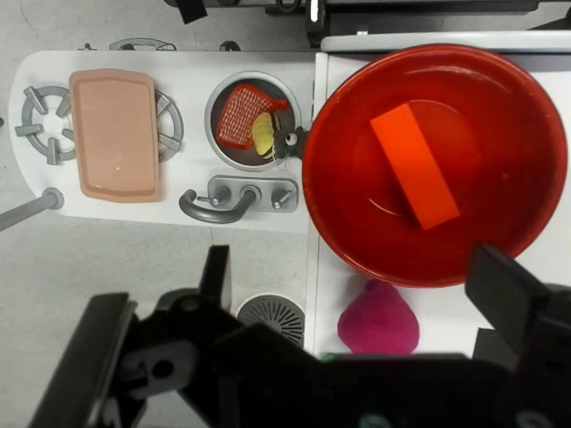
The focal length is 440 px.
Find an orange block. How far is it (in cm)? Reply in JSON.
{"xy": [395, 125], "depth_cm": 30.6}
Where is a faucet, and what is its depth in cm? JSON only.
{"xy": [210, 216], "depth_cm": 61.1}
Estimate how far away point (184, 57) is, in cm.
70.8
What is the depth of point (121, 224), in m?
1.35
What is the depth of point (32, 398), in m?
1.65
